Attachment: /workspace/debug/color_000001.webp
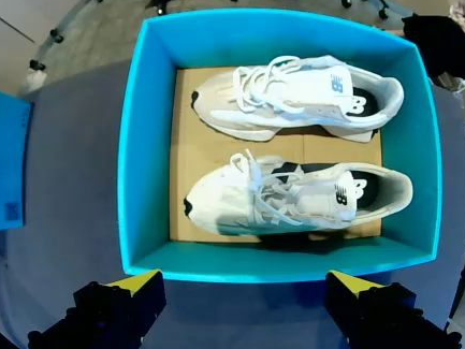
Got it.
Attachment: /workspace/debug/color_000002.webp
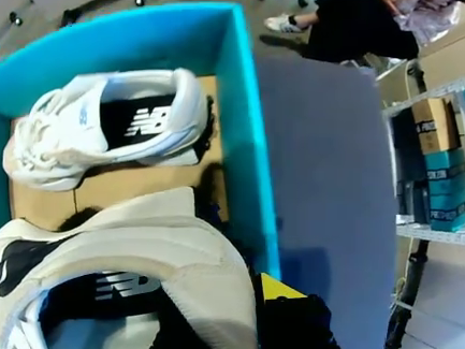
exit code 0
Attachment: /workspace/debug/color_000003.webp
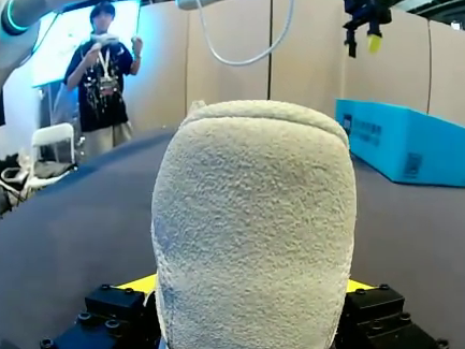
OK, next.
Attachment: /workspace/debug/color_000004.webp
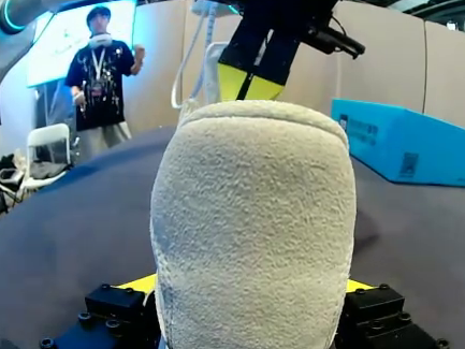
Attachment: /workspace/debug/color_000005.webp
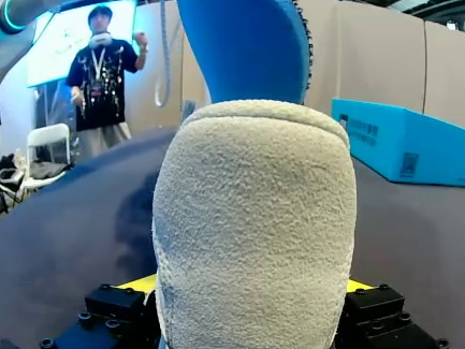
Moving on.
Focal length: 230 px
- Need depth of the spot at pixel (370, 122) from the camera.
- 0.424 meters
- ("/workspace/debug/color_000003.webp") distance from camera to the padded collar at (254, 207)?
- 0.058 meters
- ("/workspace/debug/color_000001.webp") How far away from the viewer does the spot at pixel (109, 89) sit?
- 0.366 meters
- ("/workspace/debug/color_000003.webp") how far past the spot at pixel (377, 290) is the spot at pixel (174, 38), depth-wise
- 1.618 meters
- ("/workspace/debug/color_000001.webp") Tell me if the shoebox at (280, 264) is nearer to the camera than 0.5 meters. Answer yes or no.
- yes
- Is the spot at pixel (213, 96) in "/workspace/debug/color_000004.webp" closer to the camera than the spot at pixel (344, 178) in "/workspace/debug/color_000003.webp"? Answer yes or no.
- no
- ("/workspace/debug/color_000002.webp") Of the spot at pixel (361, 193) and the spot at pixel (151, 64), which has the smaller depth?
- the spot at pixel (151, 64)
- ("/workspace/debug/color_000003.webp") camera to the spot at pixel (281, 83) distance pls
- 1.556 meters
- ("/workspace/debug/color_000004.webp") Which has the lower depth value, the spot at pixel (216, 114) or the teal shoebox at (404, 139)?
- the spot at pixel (216, 114)
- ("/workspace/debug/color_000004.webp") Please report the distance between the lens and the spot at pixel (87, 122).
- 1.257 meters
